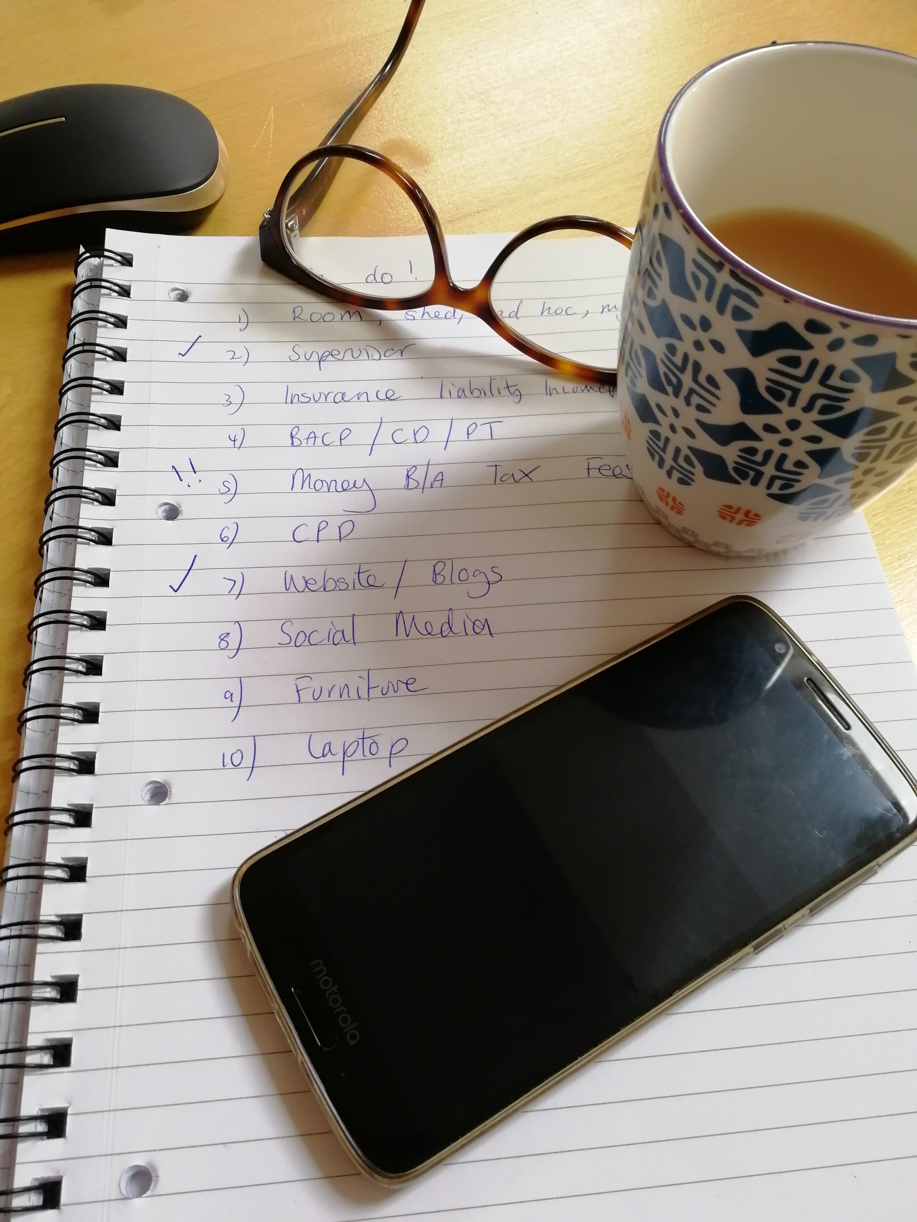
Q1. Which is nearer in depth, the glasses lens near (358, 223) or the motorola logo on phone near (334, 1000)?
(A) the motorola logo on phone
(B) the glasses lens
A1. (A)

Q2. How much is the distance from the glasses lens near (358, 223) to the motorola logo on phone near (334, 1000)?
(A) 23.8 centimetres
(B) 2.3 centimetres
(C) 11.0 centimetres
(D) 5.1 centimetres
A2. (A)

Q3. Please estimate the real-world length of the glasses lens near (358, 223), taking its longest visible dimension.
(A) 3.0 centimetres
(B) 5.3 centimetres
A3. (B)

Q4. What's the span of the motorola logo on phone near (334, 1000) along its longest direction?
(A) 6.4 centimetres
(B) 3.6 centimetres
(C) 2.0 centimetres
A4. (C)

